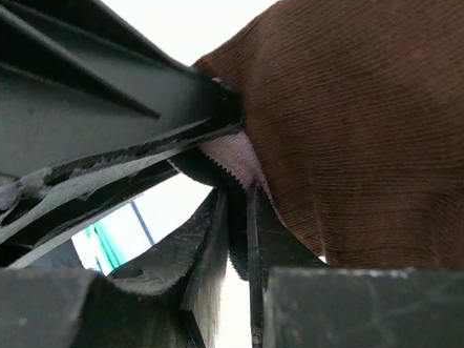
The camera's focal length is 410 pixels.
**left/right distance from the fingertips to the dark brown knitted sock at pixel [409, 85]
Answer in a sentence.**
In the left-right direction, the dark brown knitted sock at pixel [409, 85] is displaced from the claw by 1.6 inches right.

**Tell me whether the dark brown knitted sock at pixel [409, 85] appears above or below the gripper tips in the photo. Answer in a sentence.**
In the photo, the dark brown knitted sock at pixel [409, 85] is above the gripper tips.

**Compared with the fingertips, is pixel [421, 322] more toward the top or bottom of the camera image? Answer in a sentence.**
Pixel [421, 322] is closer to the bottom edge than the fingertips.

